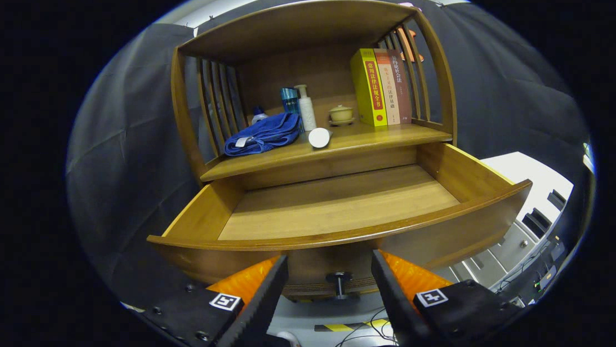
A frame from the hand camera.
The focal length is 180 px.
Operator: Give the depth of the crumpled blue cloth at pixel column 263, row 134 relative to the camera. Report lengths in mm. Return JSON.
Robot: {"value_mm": 419}
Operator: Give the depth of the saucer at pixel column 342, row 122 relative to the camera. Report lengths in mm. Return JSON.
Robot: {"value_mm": 550}
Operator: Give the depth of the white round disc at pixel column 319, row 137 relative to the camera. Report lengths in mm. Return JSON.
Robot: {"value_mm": 316}
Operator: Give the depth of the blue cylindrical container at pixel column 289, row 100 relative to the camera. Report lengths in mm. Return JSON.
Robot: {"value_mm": 540}
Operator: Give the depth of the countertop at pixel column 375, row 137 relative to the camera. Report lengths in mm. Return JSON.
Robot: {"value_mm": 343}
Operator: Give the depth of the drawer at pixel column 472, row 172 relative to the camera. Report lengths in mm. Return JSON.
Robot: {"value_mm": 208}
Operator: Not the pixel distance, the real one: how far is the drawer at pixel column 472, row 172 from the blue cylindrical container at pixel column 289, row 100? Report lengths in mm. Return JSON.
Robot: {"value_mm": 539}
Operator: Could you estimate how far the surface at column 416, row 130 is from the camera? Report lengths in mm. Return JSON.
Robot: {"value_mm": 350}
